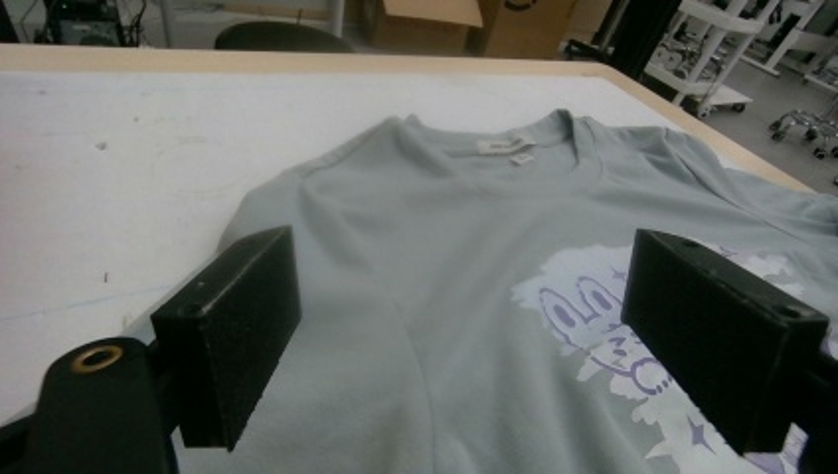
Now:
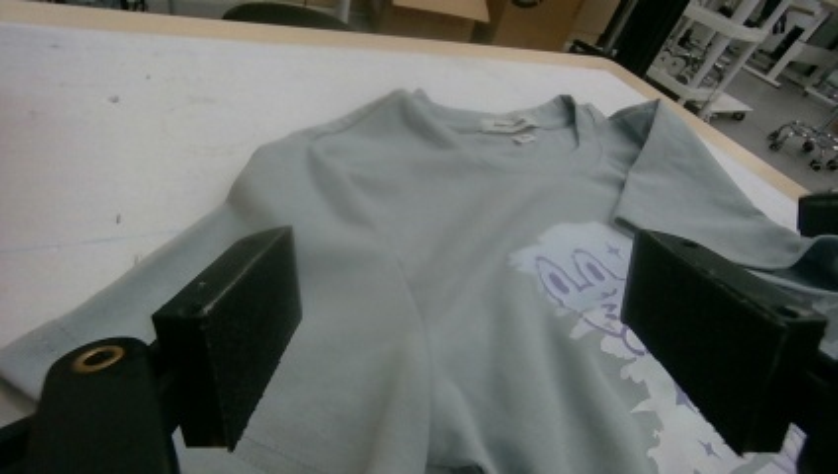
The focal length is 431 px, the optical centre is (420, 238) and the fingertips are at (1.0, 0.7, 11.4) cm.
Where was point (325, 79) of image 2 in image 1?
[316, 110]
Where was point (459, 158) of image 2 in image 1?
[455, 186]
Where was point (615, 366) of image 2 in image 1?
[626, 408]
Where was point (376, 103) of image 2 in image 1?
[368, 133]
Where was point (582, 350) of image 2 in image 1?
[590, 393]
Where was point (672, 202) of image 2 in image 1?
[676, 216]
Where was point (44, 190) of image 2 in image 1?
[30, 251]
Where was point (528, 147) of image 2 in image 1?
[526, 167]
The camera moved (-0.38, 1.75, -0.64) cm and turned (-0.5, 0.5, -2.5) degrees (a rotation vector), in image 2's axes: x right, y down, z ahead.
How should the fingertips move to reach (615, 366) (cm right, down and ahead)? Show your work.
In image 1: (626, 408)
Lens distortion: small
With the camera's turn undone = (626, 408) rotated by (0.5, -0.5, 2.5) degrees = (613, 412)
Shift in y = 412 - 366 = 46 px
Pixels from centre = 412 - 238 = 174 px
Depth = (focal length · move down - pixels from centre · move ahead) / shift = (431 · 1.75 - 174 · (-0.64)) / 46 = (754.25 - (-111.36)) / 46 = 865.61 / 46 = 18.8 cm
Right of the camera = (x - centre x) · depth / focal length = (615 - 420) · 18.8 / 431 = 8.5 cm
Down from the camera = (y - centre y) · depth / focal length = (366 - 238) · 18.8 / 431 = 5.6 cm
From the fingertips = (right, down, depth) - fingertips = (8.5, 5.6, 18.8) - (1.0, 0.7, 11.4) = (7.5, 4.9, 7.4) cm
Would closing now pinch that exact spot? no
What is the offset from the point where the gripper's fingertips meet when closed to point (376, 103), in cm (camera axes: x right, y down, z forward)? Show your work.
In image 1: (368, 133)
Lens distortion: small
With the camera's turn undone = (368, 133) rotated by (0.5, -0.5, 2.5) degrees = (369, 127)
Shift in y = 127 - 103 = 24 px
Pixels from centre = 127 - 238 = -111 px
Depth = (focal length · move down - pixels from centre · move ahead) / shift = (431 · 1.75 - (-111) · (-0.64)) / 24 = (754.25 - 71.04) / 24 = 683.21 / 24 = 28.5 cm
Right of the camera = (x - centre x) · depth / focal length = (376 - 420) · 28.5 / 431 = -2.9 cm
Down from the camera = (y - centre y) · depth / focal length = (103 - 238) · 28.5 / 431 = -8.9 cm
From the fingertips = (right, down, depth) - fingertips = (-2.9, -8.9, 28.5) - (1.0, 0.7, 11.4) = (-3.9, -9.6, 17.1) cm
Would closing now pinch that exact spot? no
